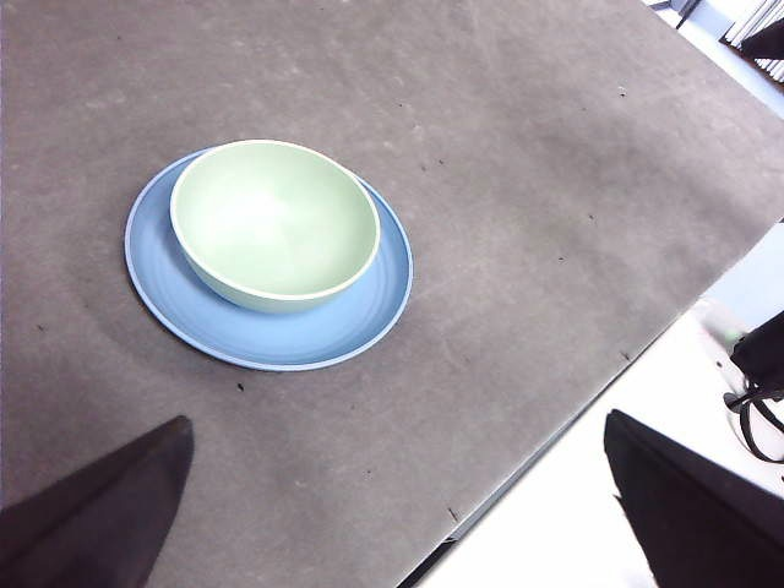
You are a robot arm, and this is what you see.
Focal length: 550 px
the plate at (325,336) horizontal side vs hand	Left.
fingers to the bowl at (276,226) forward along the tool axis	328 mm.
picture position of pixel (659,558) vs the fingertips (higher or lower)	Lower.
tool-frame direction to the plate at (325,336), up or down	Down.
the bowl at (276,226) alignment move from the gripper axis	100 mm left, 32 mm down.
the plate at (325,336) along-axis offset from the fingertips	253 mm.
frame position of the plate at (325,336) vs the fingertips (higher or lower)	Higher.
